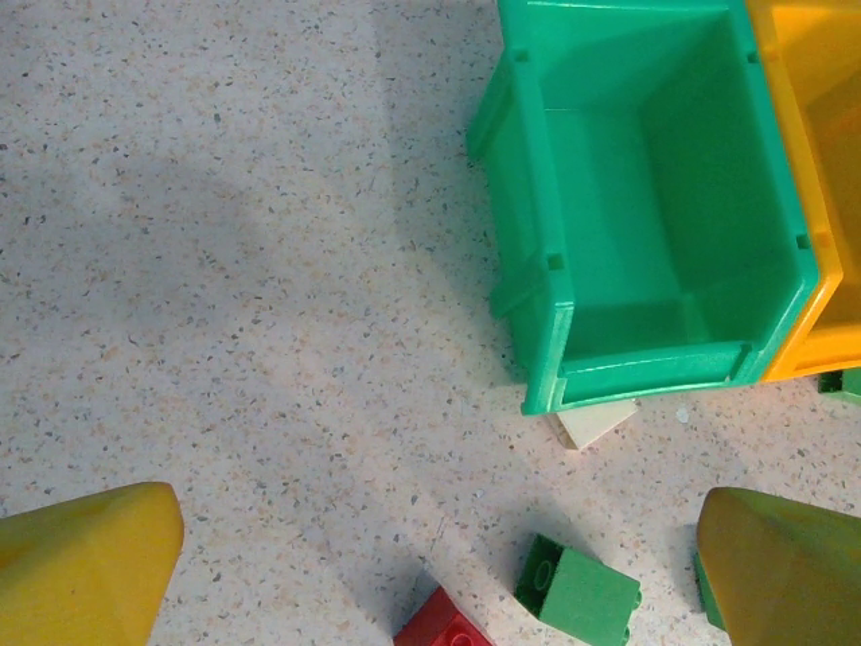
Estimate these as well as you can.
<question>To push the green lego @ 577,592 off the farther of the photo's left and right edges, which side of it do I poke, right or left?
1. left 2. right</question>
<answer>2</answer>
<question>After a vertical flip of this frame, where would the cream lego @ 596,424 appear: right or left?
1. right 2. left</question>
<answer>1</answer>
